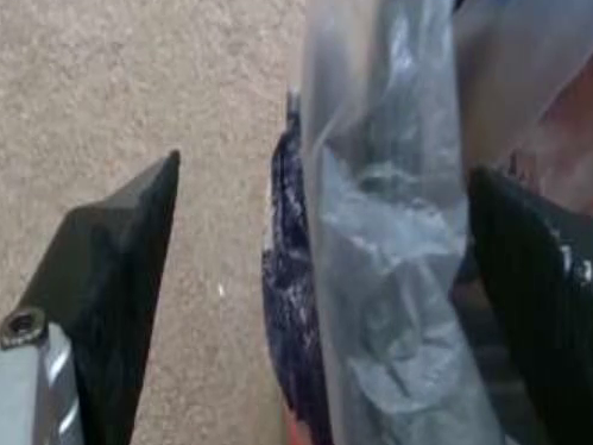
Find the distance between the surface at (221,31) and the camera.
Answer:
Maybe 14.1 in.
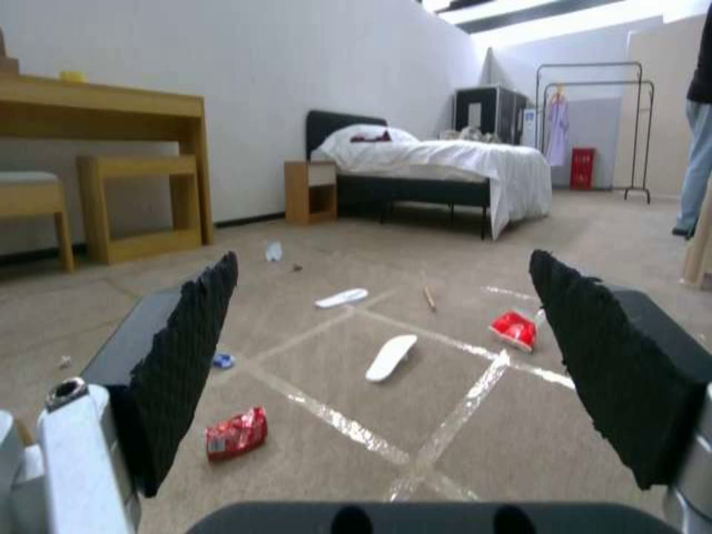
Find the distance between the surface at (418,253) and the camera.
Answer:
Maybe 92.5 in.
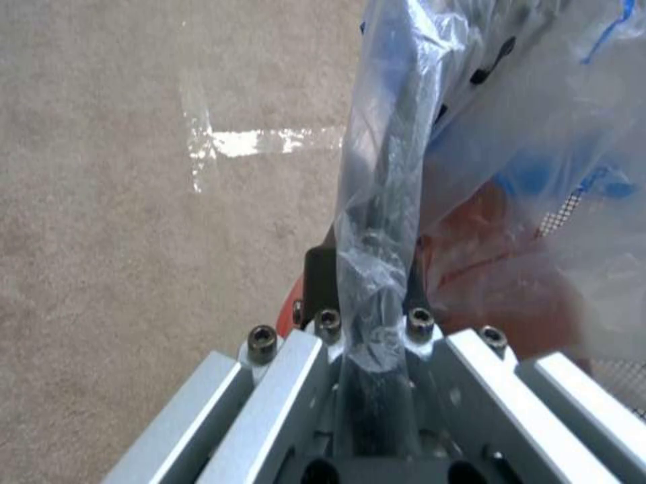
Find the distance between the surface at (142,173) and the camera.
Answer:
Maybe 20.6 in.
